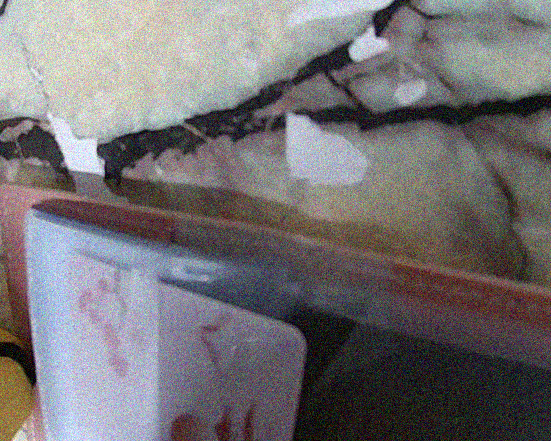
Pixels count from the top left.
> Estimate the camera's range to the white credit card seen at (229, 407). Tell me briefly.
It's about 8.6 centimetres away.
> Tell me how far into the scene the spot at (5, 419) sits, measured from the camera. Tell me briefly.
Approximately 11.1 centimetres.
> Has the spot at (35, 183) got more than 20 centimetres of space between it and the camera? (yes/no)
no
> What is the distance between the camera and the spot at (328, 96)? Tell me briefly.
Roughly 8.4 centimetres from the viewpoint.
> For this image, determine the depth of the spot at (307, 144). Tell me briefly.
That's 8.7 centimetres.
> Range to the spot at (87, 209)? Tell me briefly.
Around 11.0 centimetres.
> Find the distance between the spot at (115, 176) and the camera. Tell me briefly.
Approximately 10.9 centimetres.
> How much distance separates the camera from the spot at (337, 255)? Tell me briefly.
Its depth is about 8.3 centimetres.
